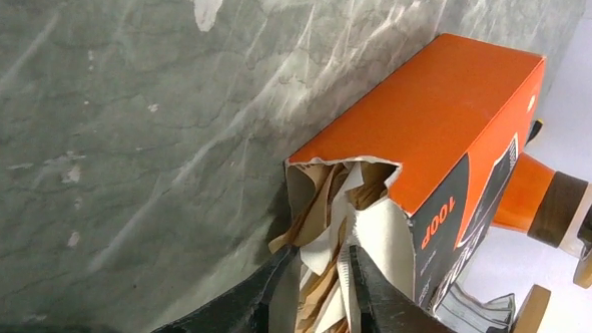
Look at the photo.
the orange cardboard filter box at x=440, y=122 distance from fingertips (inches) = 2.6
